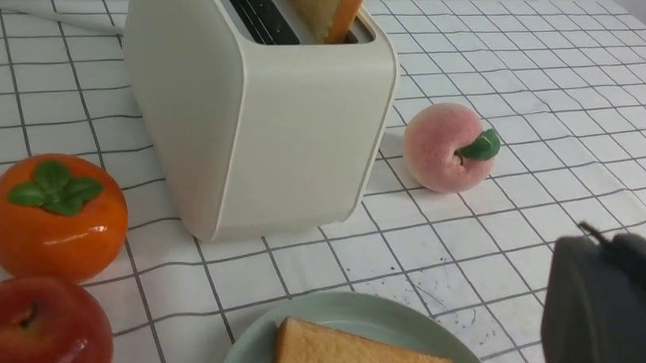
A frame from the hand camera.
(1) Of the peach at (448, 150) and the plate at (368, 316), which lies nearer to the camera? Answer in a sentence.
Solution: Between the peach at (448, 150) and the plate at (368, 316), the one more in the foreground is the plate.
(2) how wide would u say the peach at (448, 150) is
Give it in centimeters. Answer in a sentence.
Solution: The peach at (448, 150) has a width of 7.5 centimeters.
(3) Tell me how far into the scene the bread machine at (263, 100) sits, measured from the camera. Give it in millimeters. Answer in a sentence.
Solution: The bread machine at (263, 100) appears at a camera distance of 408 millimeters.
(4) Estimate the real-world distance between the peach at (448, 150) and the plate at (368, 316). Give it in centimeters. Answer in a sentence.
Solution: The plate at (368, 316) lies at a distance from the peach at (448, 150) of about 16.3 centimeters.
